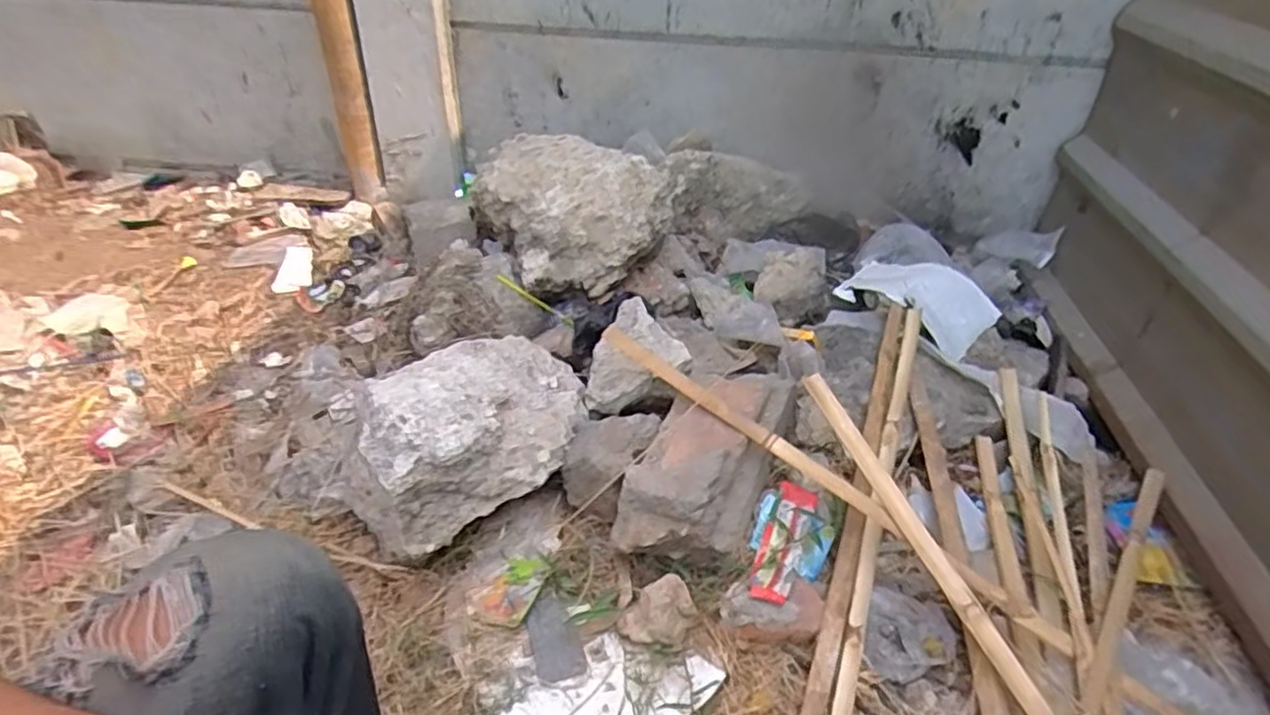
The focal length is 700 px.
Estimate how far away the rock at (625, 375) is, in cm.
112.2
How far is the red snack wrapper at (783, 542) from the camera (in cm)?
95.2
